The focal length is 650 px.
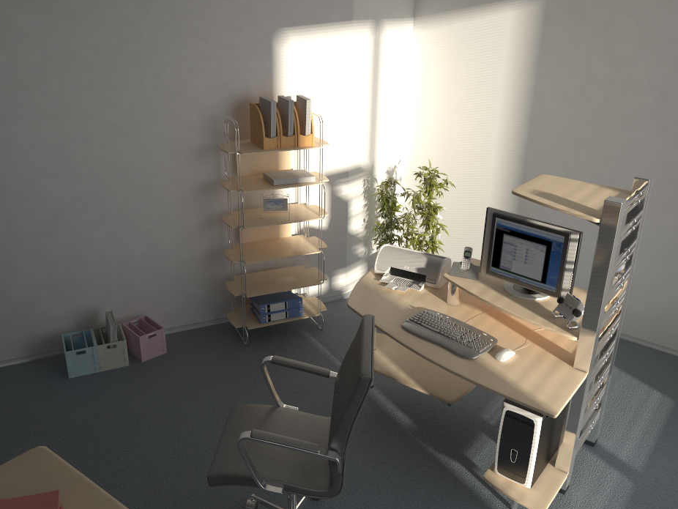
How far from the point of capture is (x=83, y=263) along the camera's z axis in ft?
14.1

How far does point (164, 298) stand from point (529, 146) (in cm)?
289

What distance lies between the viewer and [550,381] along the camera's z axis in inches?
116

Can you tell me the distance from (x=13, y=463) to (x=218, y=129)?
329 centimetres

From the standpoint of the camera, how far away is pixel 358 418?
385 centimetres

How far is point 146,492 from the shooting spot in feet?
10.7

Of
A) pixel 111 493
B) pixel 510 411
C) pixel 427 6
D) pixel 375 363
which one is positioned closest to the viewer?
pixel 510 411

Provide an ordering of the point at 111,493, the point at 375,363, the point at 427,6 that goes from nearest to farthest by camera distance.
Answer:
the point at 111,493
the point at 375,363
the point at 427,6

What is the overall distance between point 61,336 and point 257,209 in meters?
1.53

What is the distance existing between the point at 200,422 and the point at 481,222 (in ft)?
8.98

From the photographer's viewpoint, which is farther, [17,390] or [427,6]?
[427,6]

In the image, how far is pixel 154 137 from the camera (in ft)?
13.8

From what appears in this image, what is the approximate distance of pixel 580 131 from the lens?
4.54 m

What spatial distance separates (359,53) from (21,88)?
2.21 meters

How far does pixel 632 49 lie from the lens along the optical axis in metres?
4.18

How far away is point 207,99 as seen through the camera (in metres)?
4.25

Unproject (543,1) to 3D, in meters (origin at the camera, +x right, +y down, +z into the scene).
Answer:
(1.41, -1.74, 4.44)

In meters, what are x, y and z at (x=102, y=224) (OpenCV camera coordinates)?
(-1.54, -0.20, 4.26)

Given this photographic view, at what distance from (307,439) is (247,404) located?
14.0 inches

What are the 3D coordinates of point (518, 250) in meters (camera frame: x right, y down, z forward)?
(0.92, -0.02, 3.33)

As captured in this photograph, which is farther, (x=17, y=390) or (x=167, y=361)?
(x=167, y=361)

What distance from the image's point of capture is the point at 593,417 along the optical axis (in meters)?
3.59

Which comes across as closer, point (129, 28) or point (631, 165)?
point (129, 28)
